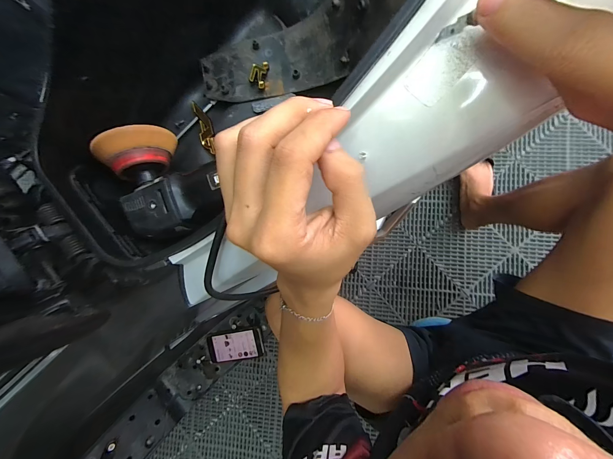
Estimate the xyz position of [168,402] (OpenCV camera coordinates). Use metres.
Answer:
(-0.312, 0.391, 0.605)

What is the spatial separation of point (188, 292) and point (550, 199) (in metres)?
0.588

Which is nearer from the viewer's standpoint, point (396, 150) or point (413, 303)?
point (396, 150)

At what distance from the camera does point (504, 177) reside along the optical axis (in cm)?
84.3

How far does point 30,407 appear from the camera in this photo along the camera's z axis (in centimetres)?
30.7

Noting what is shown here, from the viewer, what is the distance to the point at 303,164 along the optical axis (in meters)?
0.125

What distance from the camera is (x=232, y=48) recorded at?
0.372 m

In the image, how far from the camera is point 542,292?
0.455 metres

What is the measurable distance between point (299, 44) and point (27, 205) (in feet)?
1.191

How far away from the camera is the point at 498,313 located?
52.6 centimetres

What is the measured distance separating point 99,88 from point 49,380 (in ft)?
1.154

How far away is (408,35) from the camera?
0.452 ft

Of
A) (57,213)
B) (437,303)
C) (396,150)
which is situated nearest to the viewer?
(396,150)

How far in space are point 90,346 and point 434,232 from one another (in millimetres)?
863

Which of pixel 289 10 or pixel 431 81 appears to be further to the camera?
pixel 289 10

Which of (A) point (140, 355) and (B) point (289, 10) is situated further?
(A) point (140, 355)

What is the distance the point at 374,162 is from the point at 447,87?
5.6 centimetres

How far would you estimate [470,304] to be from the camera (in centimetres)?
81.3

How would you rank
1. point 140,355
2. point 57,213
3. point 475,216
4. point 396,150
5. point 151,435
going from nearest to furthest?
point 396,150, point 57,213, point 140,355, point 151,435, point 475,216

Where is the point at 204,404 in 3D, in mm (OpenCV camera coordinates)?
(-335, 576, 882)

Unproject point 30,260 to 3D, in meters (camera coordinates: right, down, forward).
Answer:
(-0.285, 0.032, 0.277)

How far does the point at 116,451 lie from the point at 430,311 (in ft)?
2.761

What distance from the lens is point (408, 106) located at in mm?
158
